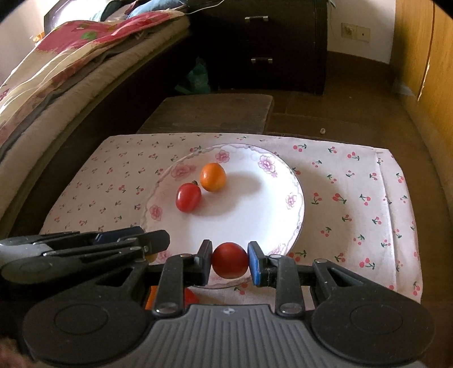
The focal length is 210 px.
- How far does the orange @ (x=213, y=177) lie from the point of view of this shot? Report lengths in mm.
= 254
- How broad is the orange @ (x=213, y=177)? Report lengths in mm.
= 32
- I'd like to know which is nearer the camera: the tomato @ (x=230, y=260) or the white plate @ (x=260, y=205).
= tomato
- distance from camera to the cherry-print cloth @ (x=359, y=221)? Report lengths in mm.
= 215
